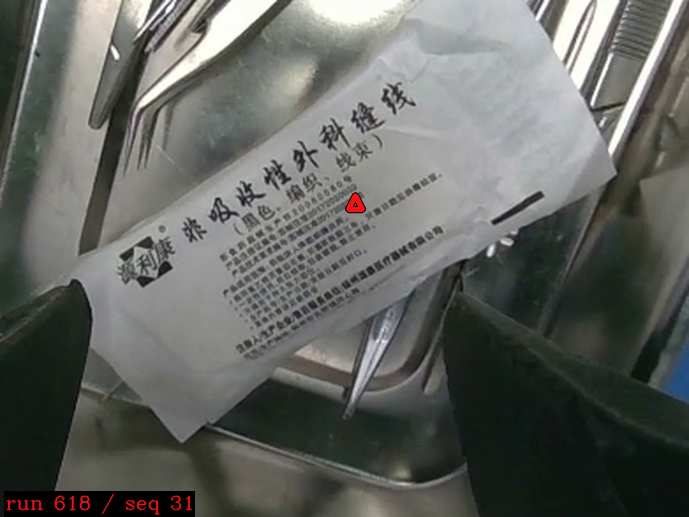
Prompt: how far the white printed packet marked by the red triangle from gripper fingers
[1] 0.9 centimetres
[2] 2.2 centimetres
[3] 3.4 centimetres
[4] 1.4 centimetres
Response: 3

